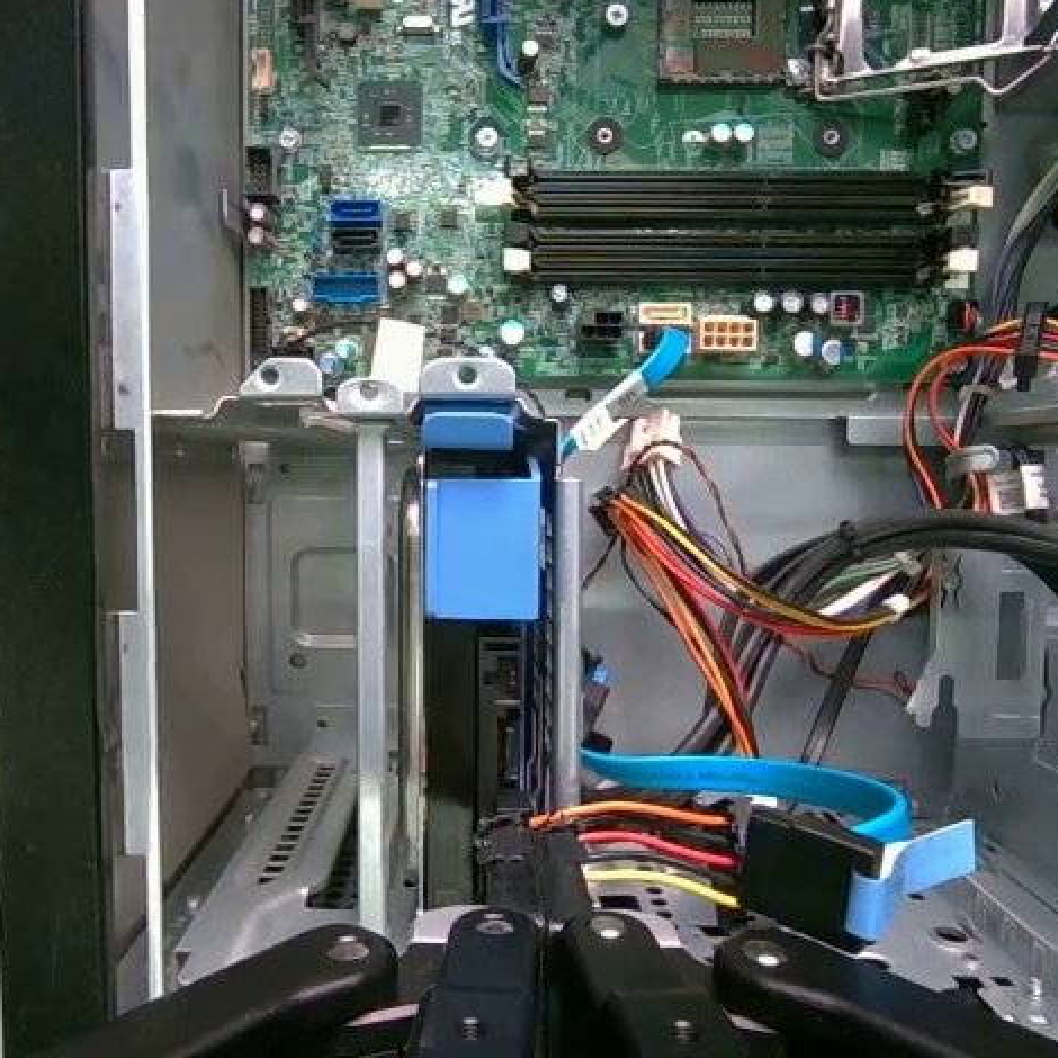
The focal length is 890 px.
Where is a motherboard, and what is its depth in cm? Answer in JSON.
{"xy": [539, 169], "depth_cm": 30.2}
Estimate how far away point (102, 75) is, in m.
0.152
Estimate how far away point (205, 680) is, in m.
0.267
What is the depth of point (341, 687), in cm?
33.0
